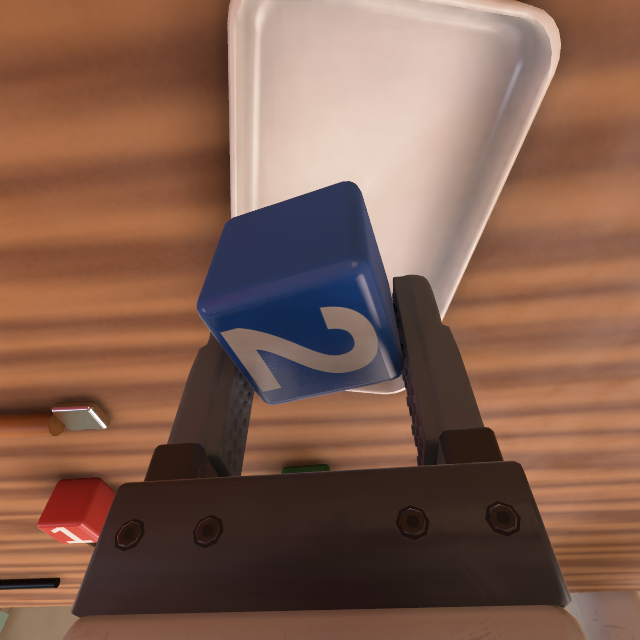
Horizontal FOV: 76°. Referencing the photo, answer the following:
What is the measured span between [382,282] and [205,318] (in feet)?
0.14

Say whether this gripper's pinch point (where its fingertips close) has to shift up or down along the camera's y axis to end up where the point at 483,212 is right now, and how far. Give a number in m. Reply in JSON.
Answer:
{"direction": "up", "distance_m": 0.036}

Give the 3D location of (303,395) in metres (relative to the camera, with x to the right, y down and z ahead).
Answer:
(-0.004, 0.020, 0.107)

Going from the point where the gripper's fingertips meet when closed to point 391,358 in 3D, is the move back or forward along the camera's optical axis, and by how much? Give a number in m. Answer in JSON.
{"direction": "back", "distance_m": 0.032}

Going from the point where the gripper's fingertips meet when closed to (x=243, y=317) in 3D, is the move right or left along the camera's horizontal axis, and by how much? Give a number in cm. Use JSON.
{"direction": "left", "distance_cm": 1.8}

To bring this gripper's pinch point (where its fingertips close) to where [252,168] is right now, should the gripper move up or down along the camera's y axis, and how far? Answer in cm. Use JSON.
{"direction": "up", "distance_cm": 5.5}

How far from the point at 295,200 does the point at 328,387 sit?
49mm

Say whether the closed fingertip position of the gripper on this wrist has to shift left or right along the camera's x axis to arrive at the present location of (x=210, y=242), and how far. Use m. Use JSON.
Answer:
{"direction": "left", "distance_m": 0.052}

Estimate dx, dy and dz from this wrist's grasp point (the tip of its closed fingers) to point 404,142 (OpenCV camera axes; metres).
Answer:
(0.031, -0.063, 0.027)

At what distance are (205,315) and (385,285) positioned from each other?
0.05 m

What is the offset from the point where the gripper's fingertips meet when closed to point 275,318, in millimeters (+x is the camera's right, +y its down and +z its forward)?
(-11, 5, -42)

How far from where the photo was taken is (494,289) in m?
0.21

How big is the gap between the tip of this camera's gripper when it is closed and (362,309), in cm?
4.4

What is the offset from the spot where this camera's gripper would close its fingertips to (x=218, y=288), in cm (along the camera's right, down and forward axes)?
(-2.3, -0.2, -4.1)

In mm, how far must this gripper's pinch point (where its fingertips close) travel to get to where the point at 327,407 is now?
162

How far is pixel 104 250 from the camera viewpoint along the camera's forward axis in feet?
0.64

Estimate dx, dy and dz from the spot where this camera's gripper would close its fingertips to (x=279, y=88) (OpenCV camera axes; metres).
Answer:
(-0.016, -0.077, 0.015)

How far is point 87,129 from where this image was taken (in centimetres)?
15.8

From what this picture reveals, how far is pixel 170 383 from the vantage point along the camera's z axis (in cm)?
26.3

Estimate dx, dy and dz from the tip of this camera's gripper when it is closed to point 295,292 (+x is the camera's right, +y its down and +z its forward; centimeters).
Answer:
(-0.6, -0.1, -4.6)
